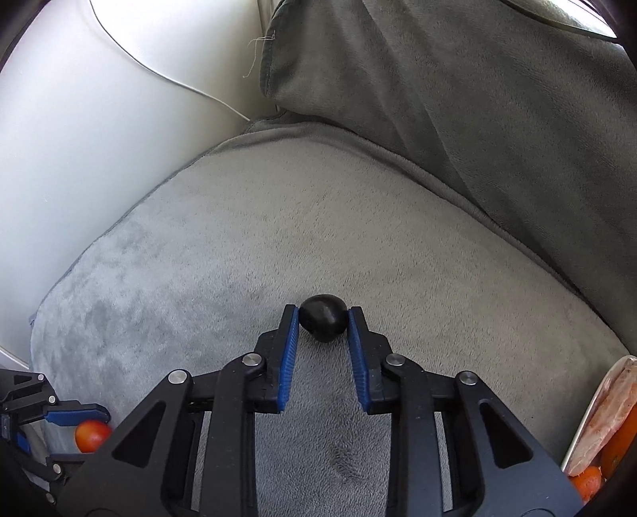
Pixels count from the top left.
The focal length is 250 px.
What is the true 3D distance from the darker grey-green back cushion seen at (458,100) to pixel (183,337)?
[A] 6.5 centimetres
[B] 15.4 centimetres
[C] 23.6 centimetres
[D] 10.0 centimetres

C

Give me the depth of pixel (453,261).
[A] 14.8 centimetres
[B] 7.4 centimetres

A

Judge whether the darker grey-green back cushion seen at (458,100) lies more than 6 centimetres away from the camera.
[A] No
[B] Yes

B

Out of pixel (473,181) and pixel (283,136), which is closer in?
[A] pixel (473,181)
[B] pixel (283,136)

A

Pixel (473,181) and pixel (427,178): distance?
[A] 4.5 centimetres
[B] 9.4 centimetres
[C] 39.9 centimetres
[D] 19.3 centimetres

A

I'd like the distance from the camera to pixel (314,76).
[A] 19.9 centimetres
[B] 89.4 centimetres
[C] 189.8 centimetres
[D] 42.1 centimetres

A

